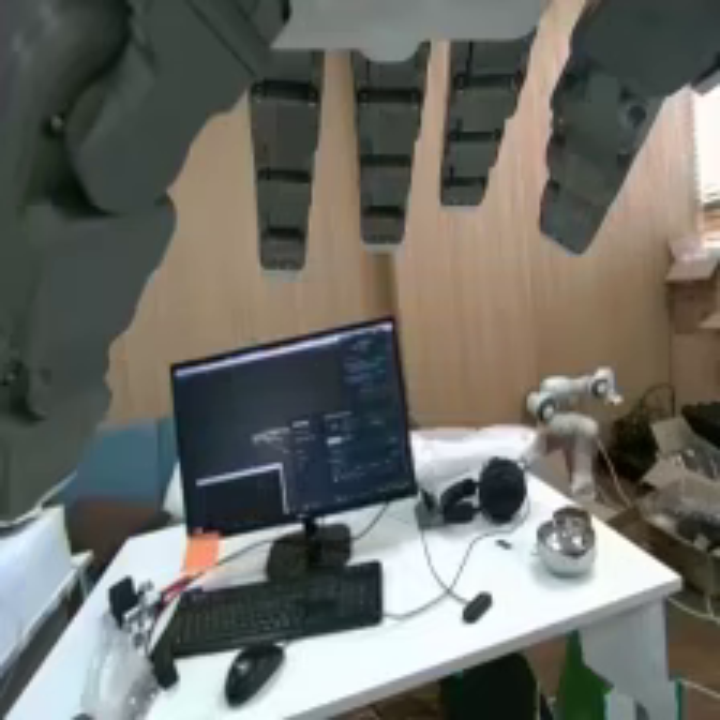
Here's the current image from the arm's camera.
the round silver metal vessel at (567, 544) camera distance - 0.836m
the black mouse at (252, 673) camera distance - 0.695m
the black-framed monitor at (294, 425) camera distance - 1.021m
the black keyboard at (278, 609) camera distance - 0.859m
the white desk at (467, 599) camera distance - 0.820m
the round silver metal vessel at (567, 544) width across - 0.102m
